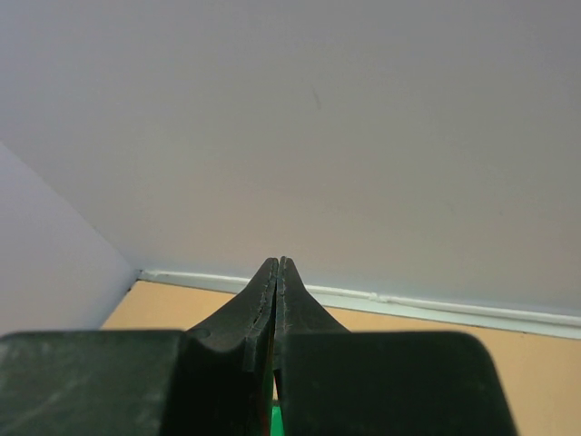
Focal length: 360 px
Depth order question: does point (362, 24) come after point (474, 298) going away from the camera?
no
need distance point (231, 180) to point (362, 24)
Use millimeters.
276
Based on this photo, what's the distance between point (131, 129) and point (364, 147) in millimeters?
337
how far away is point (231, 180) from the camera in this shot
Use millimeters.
501
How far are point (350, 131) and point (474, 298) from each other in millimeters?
289
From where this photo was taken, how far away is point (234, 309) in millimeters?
92
